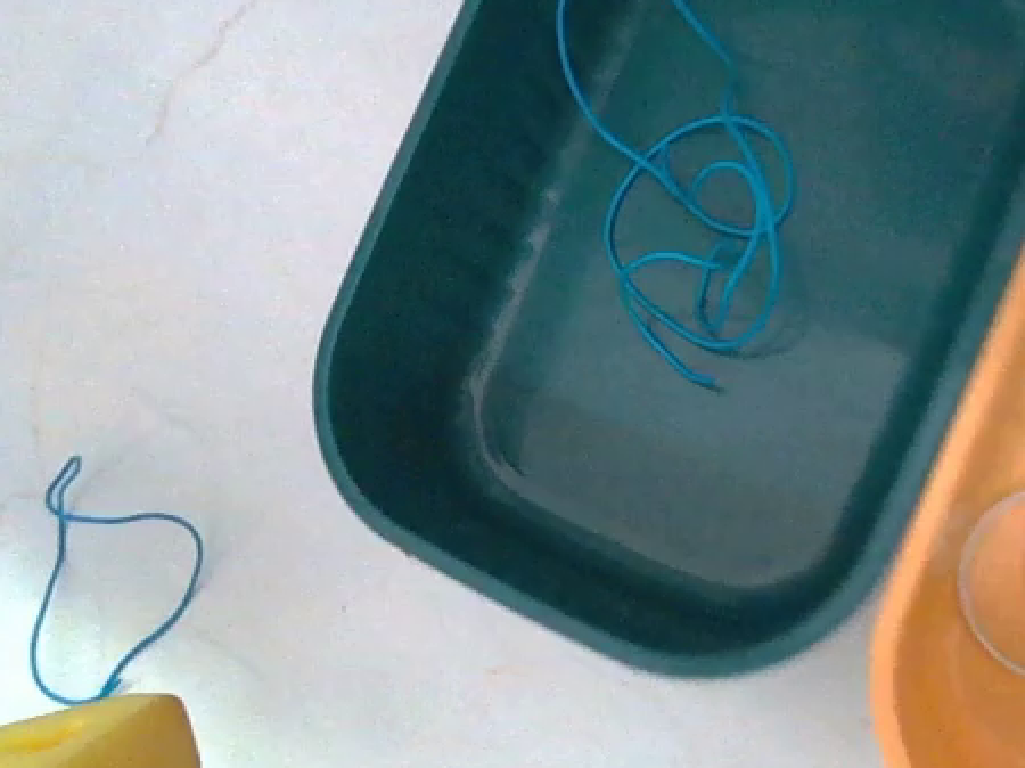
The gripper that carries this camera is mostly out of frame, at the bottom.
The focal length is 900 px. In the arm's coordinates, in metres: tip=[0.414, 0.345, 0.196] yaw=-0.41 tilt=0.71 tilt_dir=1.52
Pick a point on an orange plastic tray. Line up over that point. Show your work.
Orange plastic tray: at (980, 741)
Where the gripper would land: (780, 665)
Offset right in the image ~ 0.045 m
Offset up in the image ~ -0.023 m
Image right, in the arm's axes = (cos(yaw), sin(yaw)) = (cos(-0.41), sin(-0.41)) = (0.917, -0.399)
Image up, in the arm's axes = (-sin(yaw), cos(yaw)) = (0.399, 0.917)
Move = offset right * image right + offset up * image up = 0.045 * (0.917, -0.399) + (-0.023) * (0.399, 0.917) = (0.032, -0.039) m
New position = tip + move = (0.414, 0.345) + (0.032, -0.039) = (0.446, 0.306) m
Length of the move = sqrt(0.032**2 + (-0.039)**2) = 0.050 m
Lined up before moving (within 0.02 m)? 0.050 >= 0.02, so no
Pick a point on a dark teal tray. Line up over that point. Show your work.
Dark teal tray: at (909, 23)
Where the gripper would land: (780, 665)
Offset right in the image ~ 0.038 m
Offset up in the image ~ 0.190 m
Image right, in the arm's axes = (cos(yaw), sin(yaw)) = (cos(-0.41), sin(-0.41)) = (0.917, -0.399)
Image up, in the arm's axes = (-sin(yaw), cos(yaw)) = (0.399, 0.917)
Move = offset right * image right + offset up * image up = 0.038 * (0.917, -0.399) + 0.190 * (0.399, 0.917) = (0.111, 0.159) m
New position = tip + move = (0.414, 0.345) + (0.111, 0.159) = (0.525, 0.504) m
Length of the move = sqrt(0.111**2 + 0.159**2) = 0.194 m
Lined up before moving (within 0.02 m)? 0.194 >= 0.02, so no
